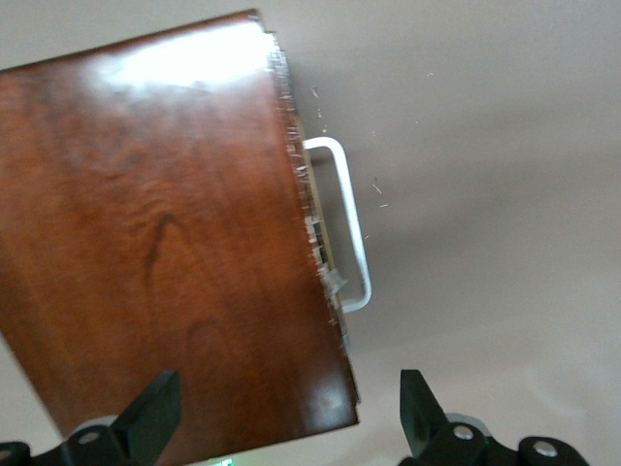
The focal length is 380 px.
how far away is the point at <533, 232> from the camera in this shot 0.519 m
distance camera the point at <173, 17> 0.419 m
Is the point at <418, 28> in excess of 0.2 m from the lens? yes
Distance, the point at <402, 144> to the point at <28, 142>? 0.378 m
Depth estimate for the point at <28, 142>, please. 0.250 m
